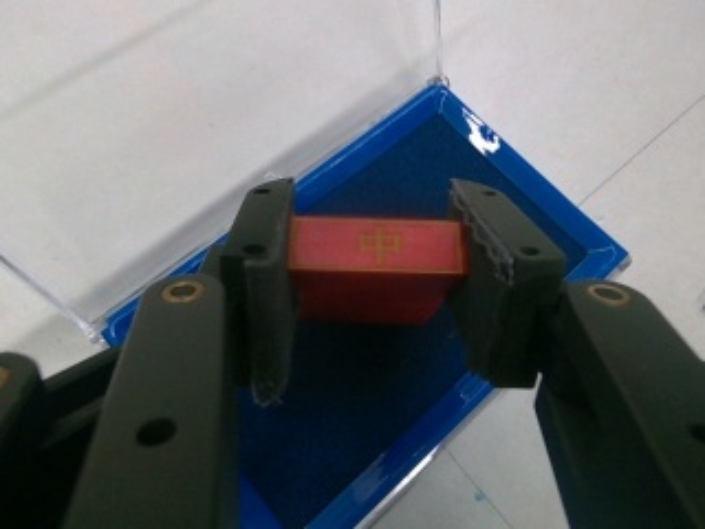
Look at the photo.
The spot at (256, 492) sits 118 mm from the camera.
Looking at the spot at (699, 371) and the spot at (532, 139), what sits nearer the lens is the spot at (699, 371).
The segment joining the spot at (617, 441) and the spot at (699, 371) has a length of 15 mm.
The spot at (532, 139) lies at a distance from the spot at (327, 135) of about 75 mm.
